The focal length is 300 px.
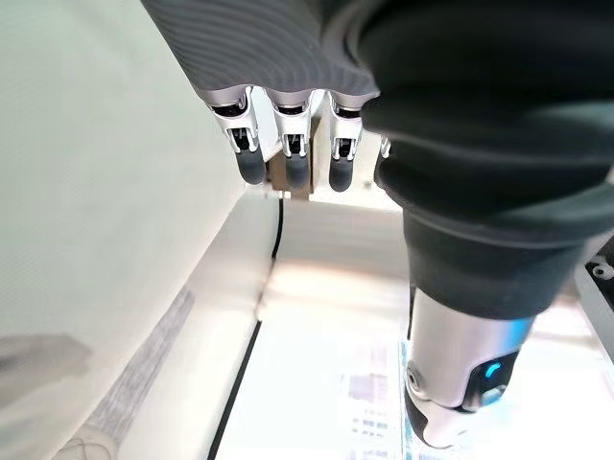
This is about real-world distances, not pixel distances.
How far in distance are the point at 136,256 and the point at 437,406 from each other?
34.9cm

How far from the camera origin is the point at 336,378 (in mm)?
1559

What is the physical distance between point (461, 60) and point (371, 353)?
1.752 metres

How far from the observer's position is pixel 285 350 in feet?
5.458

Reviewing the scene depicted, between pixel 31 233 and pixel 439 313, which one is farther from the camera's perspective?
pixel 31 233

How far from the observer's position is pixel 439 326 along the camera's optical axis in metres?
0.069

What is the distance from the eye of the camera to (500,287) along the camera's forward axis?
58mm

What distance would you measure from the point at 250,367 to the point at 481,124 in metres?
1.702

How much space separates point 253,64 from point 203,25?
0.014 m

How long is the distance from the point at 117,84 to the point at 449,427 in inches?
13.17

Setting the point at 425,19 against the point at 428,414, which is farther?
the point at 428,414

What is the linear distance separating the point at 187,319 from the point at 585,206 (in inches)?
42.99

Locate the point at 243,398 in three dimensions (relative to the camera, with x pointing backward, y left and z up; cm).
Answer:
(-145.7, 36.1, -71.9)

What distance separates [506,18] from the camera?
39 mm

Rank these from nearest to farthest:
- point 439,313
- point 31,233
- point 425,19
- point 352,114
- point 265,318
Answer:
point 425,19
point 439,313
point 352,114
point 31,233
point 265,318

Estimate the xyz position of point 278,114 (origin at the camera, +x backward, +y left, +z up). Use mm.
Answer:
(-142, 19, 64)

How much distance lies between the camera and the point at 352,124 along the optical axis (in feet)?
0.469

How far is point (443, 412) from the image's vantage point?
0.268 feet

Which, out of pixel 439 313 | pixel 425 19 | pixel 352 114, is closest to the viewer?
pixel 425 19

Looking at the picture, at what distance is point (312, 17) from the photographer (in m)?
0.058

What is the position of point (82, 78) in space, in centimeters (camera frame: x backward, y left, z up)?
(-23.1, 18.3, 13.3)

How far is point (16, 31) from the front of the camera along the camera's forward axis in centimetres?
17.8

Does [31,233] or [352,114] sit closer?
[352,114]
